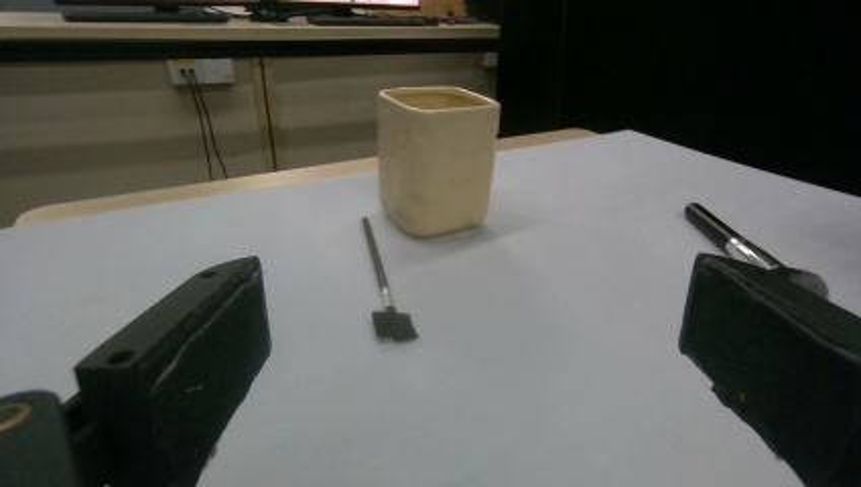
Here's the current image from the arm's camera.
Jaw opening for the cup @ <437, 122>? In cm, please. Just the number.
=> 9.2
What's the camera depth reading for the cup @ <437, 122>? In cm, please. Just the number.
=> 31.9
